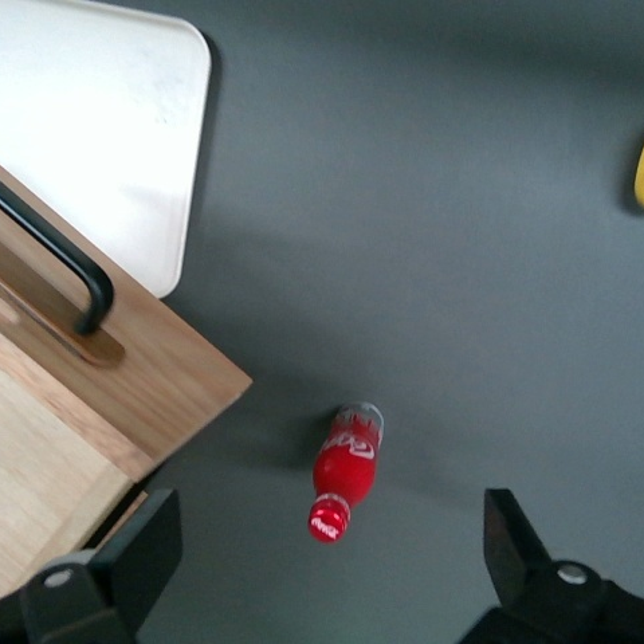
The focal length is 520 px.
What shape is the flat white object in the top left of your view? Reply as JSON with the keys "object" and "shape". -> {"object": "flat white object", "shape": "rectangle with rounded corners"}
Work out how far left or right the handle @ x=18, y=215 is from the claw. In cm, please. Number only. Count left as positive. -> 15.3
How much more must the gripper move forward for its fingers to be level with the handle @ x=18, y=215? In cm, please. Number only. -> 10.1
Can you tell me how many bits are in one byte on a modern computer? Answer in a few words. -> Eight bits
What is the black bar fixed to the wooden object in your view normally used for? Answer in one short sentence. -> It is a handle, used for gripping the wooden object to pull or lift it.
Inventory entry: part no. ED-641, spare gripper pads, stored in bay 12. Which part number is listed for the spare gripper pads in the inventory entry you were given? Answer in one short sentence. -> The part number for the spare gripper pads is ED-641.
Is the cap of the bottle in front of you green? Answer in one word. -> No
